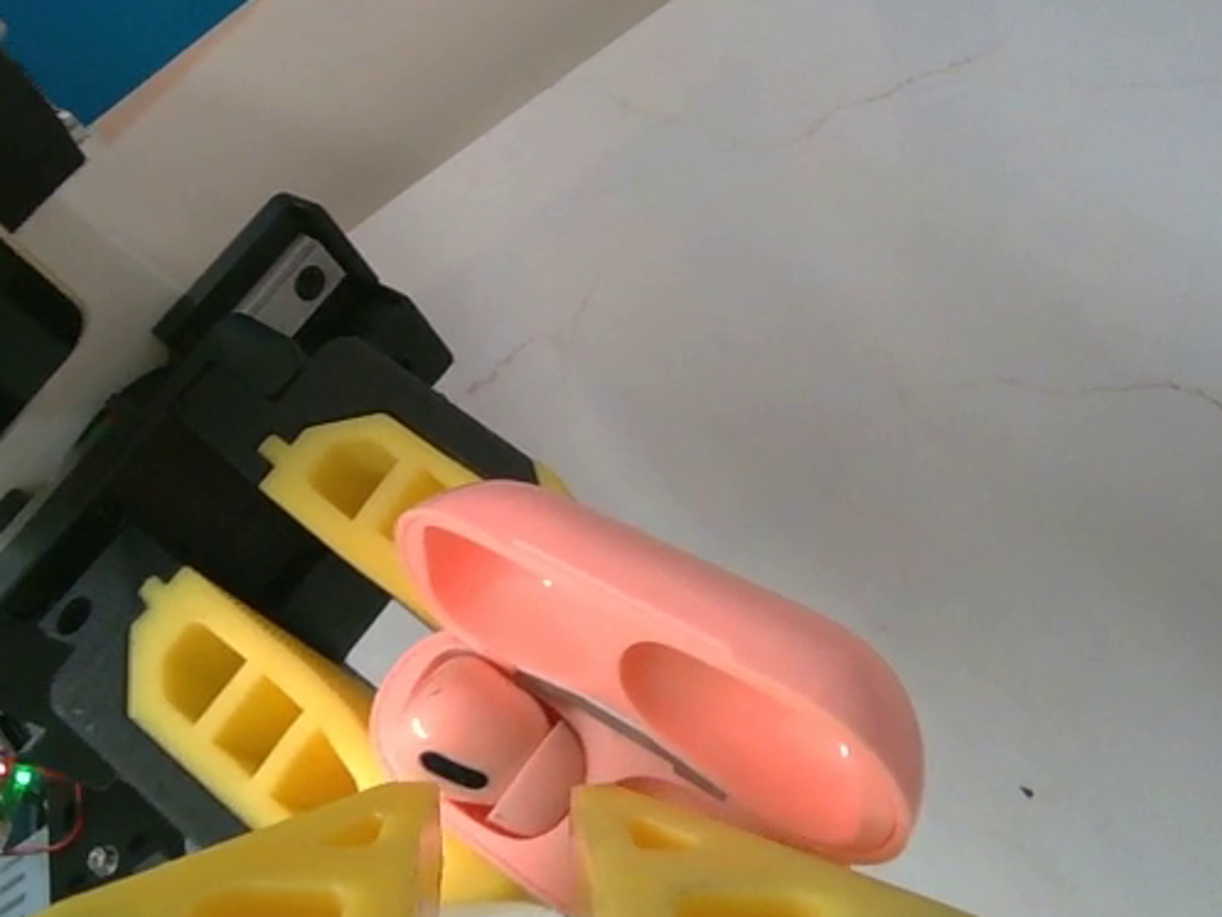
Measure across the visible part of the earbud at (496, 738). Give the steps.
Real size ≈ 1.4 cm
Endpoints: (463, 803), (522, 690)
Size in pixels = √((522 - 463)² + (803 - 690)²) = 127 px
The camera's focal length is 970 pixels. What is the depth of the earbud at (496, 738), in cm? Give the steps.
Distance = focal length × real size / size in pixels = 970 × 1.4 / 127 = 10.7 cm
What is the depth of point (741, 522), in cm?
37.9
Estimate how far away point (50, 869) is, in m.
0.444
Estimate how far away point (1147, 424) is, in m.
0.324
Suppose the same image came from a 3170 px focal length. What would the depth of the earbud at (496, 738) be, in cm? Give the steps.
Distance = focal length × real size / size in pixels = 3170 × 1.4 / 127 = 34.9 cm
